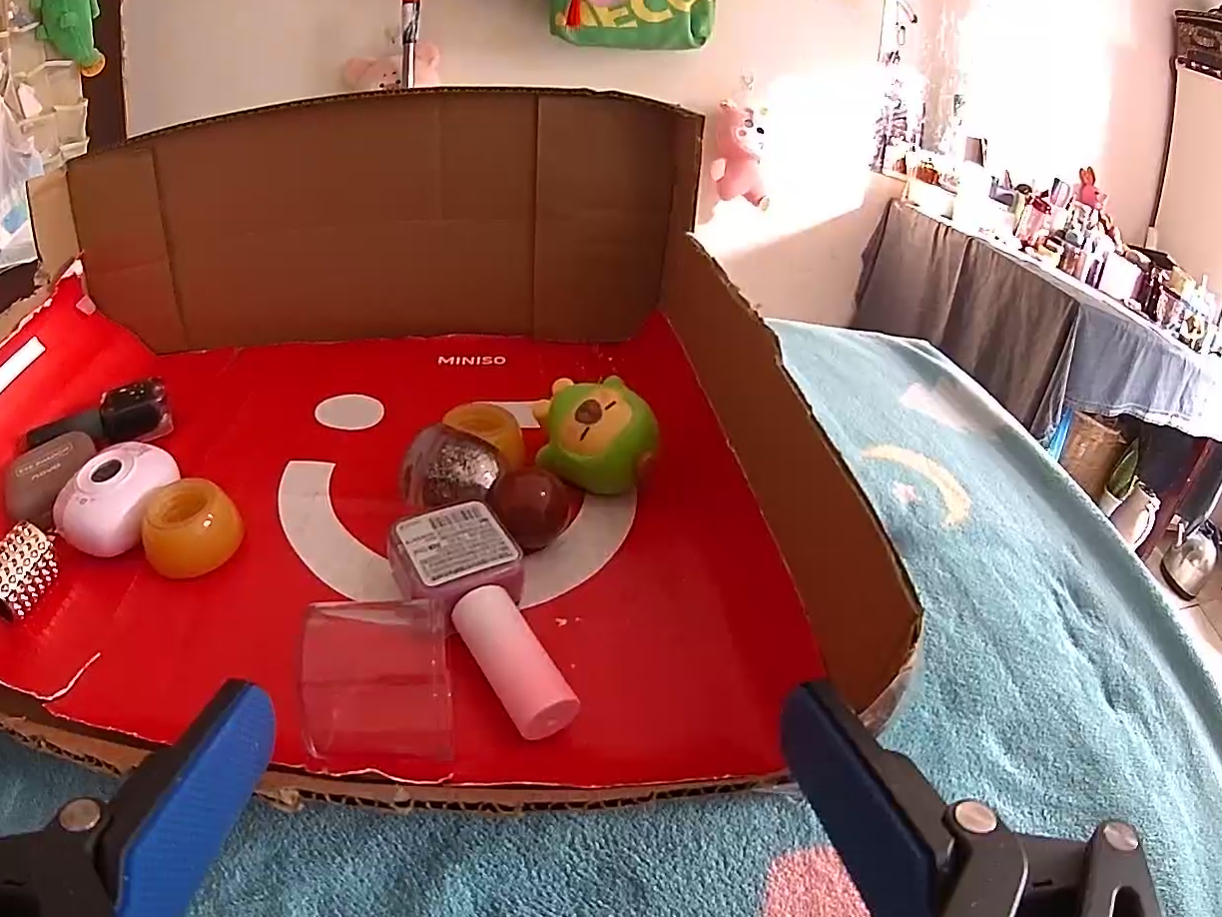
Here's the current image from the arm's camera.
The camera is fifteen centimetres above the bed.
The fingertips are three centimetres off the bed.
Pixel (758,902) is zero centimetres above the bed.
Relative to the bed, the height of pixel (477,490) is two centimetres.
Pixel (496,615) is two centimetres above the bed.
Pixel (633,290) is four centimetres above the bed.
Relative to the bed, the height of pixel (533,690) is two centimetres.
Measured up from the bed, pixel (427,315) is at two centimetres.
